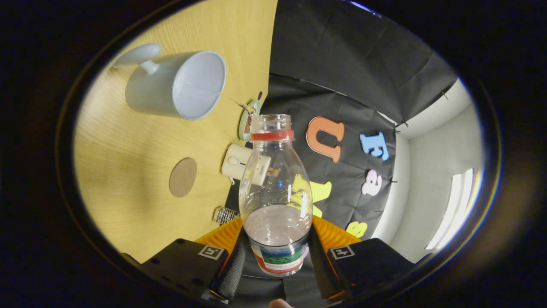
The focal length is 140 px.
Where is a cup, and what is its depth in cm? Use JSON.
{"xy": [176, 86], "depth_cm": 8.0}
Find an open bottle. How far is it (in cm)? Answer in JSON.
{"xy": [275, 192], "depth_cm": 9.5}
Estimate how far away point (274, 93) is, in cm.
88.9
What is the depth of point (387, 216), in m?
1.08
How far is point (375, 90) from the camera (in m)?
0.81
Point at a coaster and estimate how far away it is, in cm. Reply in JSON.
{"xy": [183, 176], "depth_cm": 29.5}
